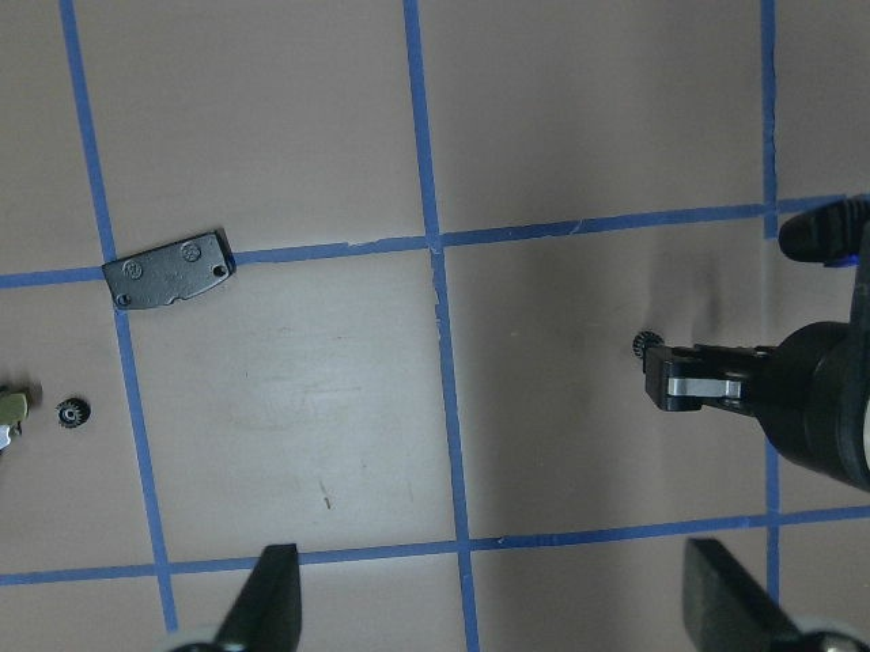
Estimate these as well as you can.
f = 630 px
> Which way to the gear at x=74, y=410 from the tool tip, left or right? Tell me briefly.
The gear at x=74, y=410 is positioned to the gripper's left.
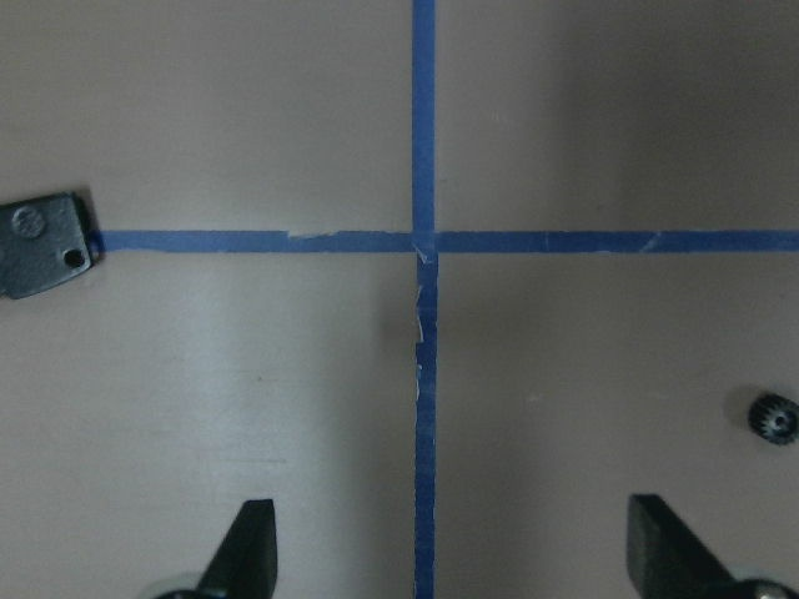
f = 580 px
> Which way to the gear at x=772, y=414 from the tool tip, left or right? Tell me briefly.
The gear at x=772, y=414 is positioned to the gripper's right.
